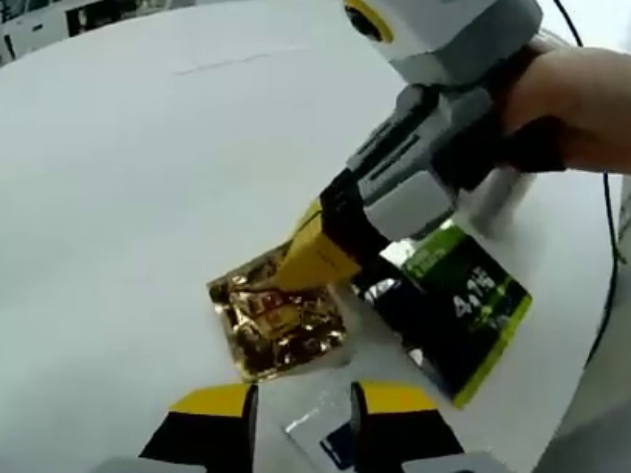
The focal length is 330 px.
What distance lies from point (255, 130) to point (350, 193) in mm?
210

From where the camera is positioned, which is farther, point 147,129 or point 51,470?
point 147,129

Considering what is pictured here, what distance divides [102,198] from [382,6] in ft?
0.831

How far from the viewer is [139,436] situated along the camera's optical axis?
0.430 feet

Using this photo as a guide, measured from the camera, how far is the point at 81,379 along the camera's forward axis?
0.142 meters

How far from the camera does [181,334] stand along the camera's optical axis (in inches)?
6.88

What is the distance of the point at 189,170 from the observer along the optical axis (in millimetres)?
268

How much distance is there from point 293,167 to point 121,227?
155 mm

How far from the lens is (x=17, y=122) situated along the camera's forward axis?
306 millimetres

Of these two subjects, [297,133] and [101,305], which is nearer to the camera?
[101,305]

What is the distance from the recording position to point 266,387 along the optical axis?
16.3 cm

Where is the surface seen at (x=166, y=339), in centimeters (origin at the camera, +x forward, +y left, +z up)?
(17.1, 8.6, -6.1)

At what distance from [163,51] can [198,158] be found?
0.367 m

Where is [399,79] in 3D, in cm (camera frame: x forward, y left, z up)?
(48.1, -14.2, 25.4)

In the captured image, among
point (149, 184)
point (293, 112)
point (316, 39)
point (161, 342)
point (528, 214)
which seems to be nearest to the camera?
point (161, 342)

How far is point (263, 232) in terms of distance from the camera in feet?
0.767

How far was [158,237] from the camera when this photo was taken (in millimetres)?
218

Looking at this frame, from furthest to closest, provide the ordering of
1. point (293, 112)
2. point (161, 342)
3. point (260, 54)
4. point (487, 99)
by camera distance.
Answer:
point (260, 54) → point (293, 112) → point (161, 342) → point (487, 99)

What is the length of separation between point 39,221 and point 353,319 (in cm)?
26.7

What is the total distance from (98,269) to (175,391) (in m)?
0.105

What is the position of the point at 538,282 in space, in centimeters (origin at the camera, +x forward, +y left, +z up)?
(23.7, -19.7, -3.9)

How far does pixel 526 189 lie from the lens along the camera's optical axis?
0.223 meters

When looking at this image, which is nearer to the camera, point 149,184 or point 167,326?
point 167,326
